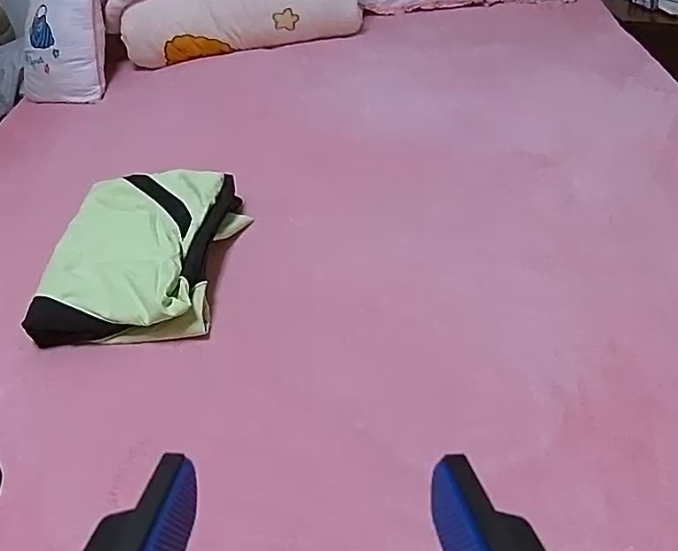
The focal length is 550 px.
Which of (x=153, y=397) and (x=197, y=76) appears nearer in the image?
(x=153, y=397)

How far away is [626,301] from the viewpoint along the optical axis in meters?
0.593

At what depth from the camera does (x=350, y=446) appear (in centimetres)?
50.6

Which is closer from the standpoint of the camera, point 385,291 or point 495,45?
point 385,291

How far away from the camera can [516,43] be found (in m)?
1.165

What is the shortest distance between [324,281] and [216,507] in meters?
0.310

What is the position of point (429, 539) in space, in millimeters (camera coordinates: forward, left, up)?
(427, -82, -228)

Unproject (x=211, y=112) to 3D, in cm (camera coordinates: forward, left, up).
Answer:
(106.8, 25.9, 34.2)

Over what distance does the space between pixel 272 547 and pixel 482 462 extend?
209 mm

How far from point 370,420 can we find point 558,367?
0.688 feet

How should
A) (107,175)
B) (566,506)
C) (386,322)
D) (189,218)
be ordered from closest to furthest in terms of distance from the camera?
(566,506) < (386,322) < (189,218) < (107,175)

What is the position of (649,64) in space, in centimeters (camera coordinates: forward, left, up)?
(105.3, -72.6, 50.7)

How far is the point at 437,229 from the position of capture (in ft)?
2.372

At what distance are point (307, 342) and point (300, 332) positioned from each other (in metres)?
0.017

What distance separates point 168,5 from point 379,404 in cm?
115.8

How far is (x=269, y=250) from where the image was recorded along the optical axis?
2.395ft

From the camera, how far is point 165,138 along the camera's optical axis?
1020 mm

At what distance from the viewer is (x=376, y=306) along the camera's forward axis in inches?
25.00

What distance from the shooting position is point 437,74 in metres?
1.071

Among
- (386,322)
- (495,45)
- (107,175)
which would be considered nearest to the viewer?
(386,322)

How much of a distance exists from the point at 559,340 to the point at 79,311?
1.905 feet

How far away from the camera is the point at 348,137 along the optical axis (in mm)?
916
